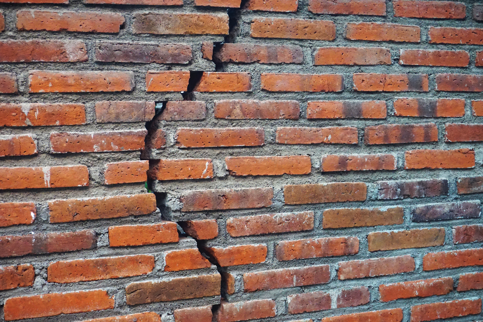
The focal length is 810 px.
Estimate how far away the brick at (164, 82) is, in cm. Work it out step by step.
Edge pixels: (145, 80), (188, 80)
Actual size ≈ 10.2 cm
Size in the image = 188 - 145 = 43 px
Depth = focal length × actual size / size in the image = 810 × 10.2 / 43 = 192.1 cm
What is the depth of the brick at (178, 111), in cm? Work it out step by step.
Edge pixels: (158, 116), (205, 116)
Actual size ≈ 11.3 cm
Size in the image = 205 - 158 = 47 px
Depth = focal length × actual size / size in the image = 810 × 11.3 / 47 = 194.7 cm
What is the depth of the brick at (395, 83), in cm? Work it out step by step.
Edge pixels: (353, 81), (428, 81)
Actual size ≈ 18.9 cm
Size in the image = 428 - 353 = 75 px
Depth = focal length × actual size / size in the image = 810 × 18.9 / 75 = 204.1 cm
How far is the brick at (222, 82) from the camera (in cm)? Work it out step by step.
Edge pixels: (195, 85), (252, 85)
Actual size ≈ 12.7 cm
Size in the image = 252 - 195 = 57 px
Depth = focal length × actual size / size in the image = 810 × 12.7 / 57 = 180.5 cm
